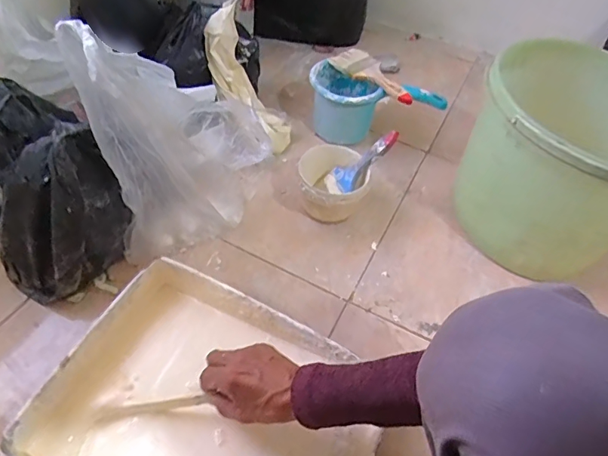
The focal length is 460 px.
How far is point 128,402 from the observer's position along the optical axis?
53.8 cm

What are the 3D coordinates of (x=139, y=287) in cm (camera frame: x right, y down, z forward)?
(-21.3, 7.7, 59.1)

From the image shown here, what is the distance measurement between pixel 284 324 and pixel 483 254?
0.373 m

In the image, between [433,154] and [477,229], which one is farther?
[433,154]

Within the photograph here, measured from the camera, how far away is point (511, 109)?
0.590 metres

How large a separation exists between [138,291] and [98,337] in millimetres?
72

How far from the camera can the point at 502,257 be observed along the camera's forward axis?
2.420 feet

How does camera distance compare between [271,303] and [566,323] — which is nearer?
[566,323]

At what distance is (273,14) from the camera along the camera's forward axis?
1217 mm

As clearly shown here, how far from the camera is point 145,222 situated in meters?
0.640

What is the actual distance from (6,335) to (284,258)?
0.397 meters

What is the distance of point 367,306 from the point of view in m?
0.685

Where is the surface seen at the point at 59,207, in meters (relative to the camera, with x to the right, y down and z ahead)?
(-0.312, -0.025, 0.580)

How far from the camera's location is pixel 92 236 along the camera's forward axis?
64.7cm

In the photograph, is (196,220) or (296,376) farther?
(196,220)

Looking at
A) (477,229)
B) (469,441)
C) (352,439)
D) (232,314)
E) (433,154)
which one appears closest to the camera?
(469,441)

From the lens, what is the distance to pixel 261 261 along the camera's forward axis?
720mm

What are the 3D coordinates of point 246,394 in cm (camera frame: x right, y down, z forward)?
(-5.8, 16.8, 46.0)

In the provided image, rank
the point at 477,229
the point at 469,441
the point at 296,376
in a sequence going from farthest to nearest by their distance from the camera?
the point at 477,229, the point at 296,376, the point at 469,441

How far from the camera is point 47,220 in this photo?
0.586m

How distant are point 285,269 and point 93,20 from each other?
626 millimetres

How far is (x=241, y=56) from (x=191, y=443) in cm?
68.7

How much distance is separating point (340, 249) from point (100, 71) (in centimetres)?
44.0
